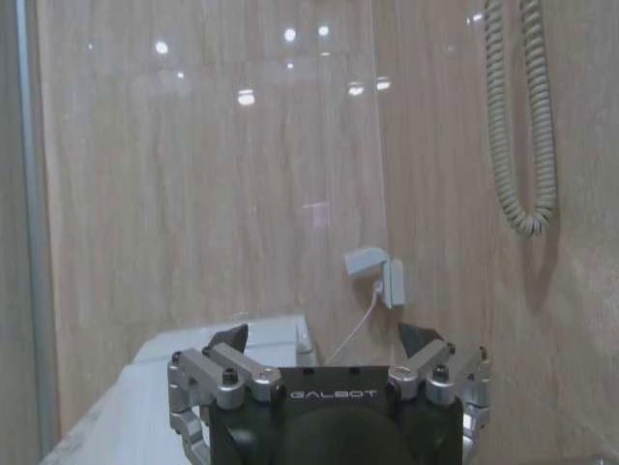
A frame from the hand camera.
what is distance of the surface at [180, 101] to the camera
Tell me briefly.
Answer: 86.8 centimetres from the camera.
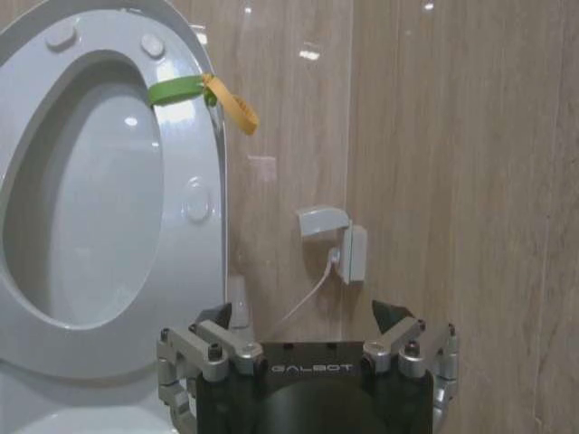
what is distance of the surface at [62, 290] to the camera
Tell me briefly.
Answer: 42.1 centimetres from the camera.
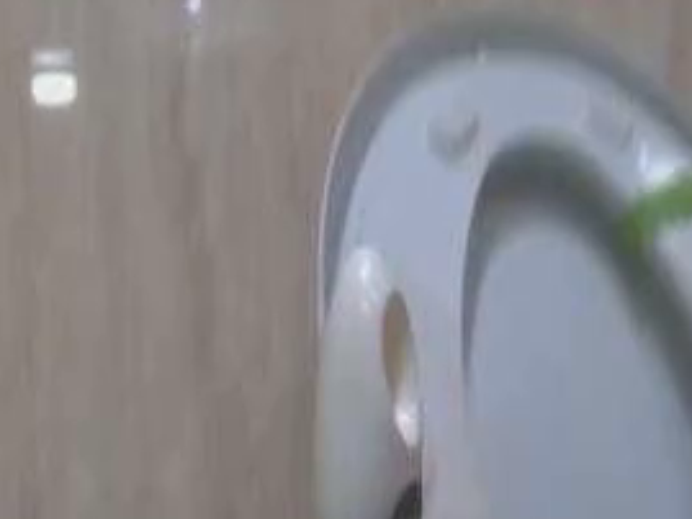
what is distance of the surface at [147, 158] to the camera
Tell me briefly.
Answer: 86.3 centimetres from the camera.
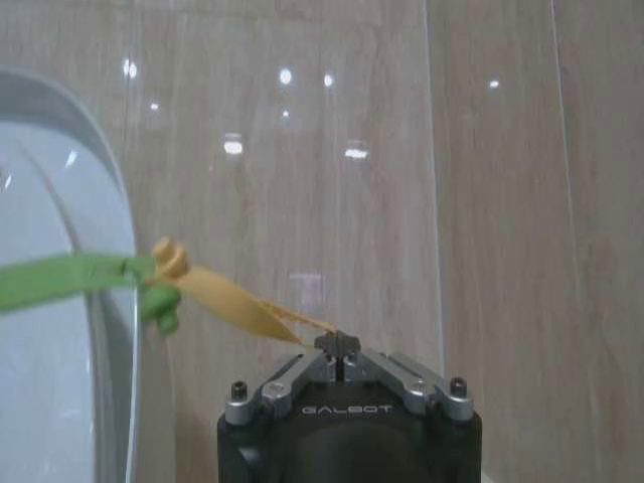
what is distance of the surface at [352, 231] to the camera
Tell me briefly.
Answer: 51.2 centimetres from the camera.
